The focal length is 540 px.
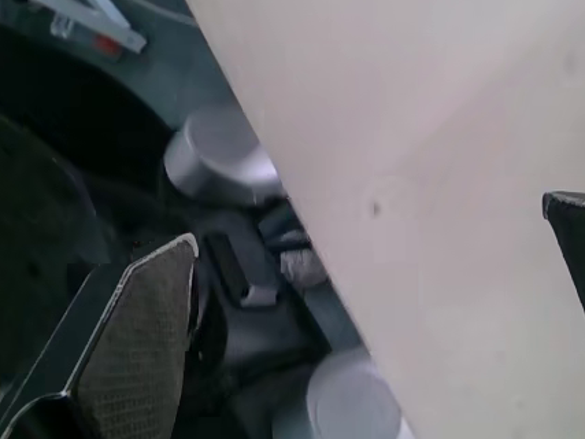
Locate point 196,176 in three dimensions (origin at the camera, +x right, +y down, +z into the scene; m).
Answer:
(-0.084, -0.038, 0.479)

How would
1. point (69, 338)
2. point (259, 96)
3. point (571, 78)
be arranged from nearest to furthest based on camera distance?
point (69, 338) < point (571, 78) < point (259, 96)

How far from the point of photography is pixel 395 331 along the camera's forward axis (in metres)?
0.198

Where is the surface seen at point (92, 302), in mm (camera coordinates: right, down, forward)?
(-27, 11, 76)

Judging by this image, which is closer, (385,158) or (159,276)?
(159,276)

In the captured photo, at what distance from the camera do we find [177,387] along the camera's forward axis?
9.3cm

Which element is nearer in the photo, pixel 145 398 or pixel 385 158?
pixel 145 398

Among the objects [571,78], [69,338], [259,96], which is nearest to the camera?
[69,338]

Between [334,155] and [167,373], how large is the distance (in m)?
0.155

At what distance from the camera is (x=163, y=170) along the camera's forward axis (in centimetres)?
50.6

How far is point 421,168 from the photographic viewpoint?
20.4 centimetres

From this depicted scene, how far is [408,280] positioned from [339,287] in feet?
0.101

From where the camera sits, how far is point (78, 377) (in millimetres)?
65

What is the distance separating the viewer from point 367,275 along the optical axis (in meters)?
0.210

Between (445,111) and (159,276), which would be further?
(445,111)

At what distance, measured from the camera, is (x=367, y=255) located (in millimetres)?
212

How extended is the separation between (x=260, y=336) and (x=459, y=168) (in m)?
0.275

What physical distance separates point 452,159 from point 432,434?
97 mm

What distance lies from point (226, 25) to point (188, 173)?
0.214 metres

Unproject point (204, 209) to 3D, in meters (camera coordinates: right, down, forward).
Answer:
(-0.077, -0.009, 0.482)

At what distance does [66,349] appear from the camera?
69 mm

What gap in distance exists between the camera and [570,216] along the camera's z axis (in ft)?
0.306
